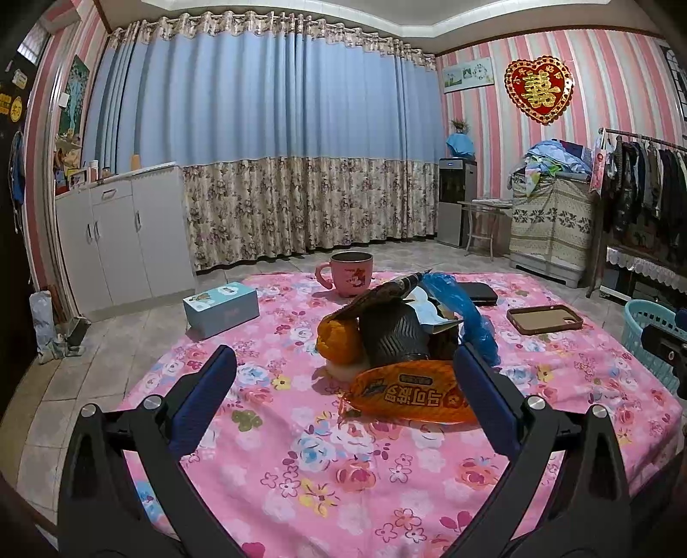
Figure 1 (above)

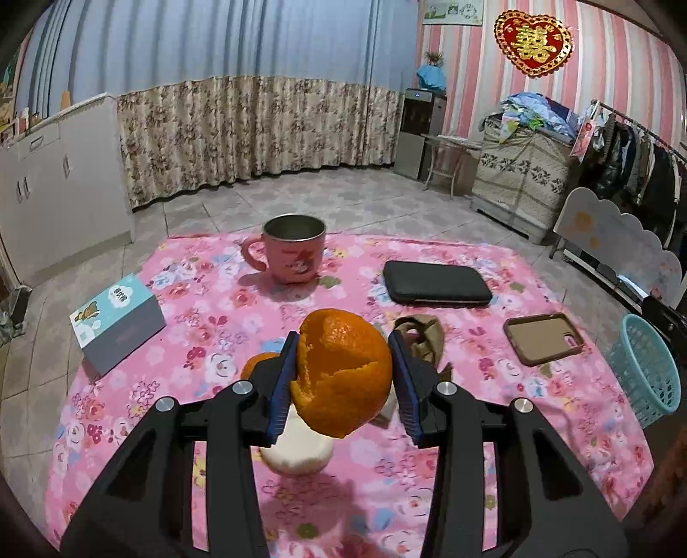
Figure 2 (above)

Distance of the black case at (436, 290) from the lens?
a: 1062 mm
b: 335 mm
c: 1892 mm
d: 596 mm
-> b
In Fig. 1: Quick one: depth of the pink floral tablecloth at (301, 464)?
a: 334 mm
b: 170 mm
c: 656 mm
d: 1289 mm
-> b
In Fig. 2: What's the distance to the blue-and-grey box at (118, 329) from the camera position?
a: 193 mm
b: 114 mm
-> a
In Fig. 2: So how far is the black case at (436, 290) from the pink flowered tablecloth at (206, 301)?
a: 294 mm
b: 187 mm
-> a
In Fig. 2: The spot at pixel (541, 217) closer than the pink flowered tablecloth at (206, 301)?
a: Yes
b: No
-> b
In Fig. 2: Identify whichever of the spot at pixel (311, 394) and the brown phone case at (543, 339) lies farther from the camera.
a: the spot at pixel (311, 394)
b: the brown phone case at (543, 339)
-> b
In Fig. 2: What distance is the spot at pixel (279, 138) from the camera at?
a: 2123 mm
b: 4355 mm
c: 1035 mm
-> a
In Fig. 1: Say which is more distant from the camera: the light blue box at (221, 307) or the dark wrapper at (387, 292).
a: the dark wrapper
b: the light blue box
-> b
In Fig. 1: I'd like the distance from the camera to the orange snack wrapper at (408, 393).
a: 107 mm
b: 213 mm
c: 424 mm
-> b
